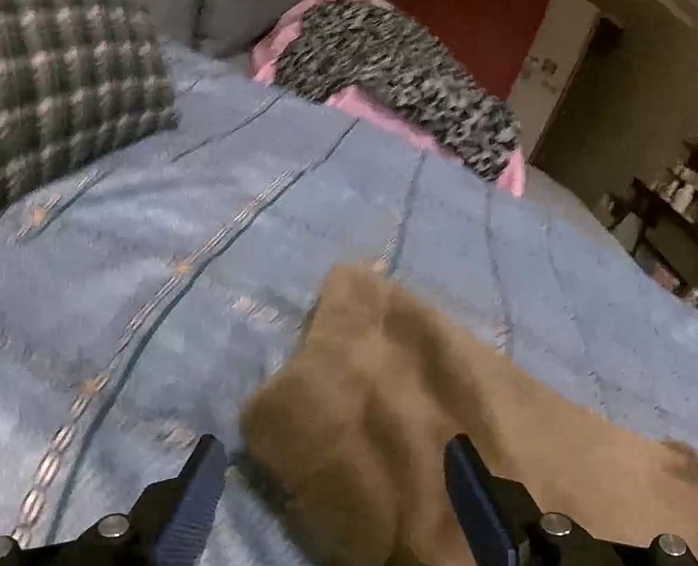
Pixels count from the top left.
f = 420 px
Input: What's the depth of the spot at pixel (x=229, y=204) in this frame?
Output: 37.5 centimeters
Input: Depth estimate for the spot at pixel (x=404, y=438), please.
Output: 18.0 centimeters
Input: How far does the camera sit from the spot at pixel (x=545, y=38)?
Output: 322.5 centimeters
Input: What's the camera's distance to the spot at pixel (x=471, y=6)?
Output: 287.5 centimeters
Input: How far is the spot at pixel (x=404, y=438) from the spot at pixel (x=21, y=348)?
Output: 19.2 centimeters
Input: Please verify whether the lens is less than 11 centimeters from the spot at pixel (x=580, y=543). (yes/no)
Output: Yes
